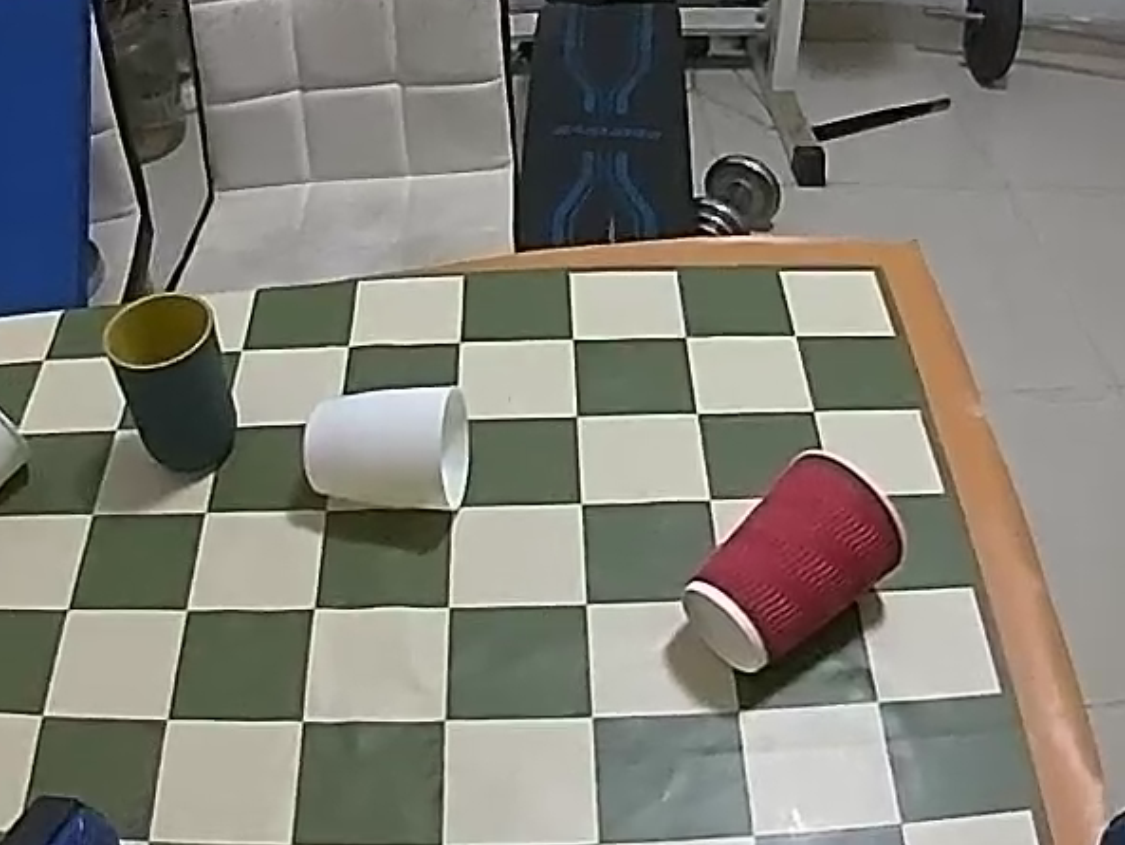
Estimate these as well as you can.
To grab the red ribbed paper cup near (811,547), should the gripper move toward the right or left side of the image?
Right.

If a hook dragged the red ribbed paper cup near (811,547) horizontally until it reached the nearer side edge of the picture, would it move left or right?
Right.

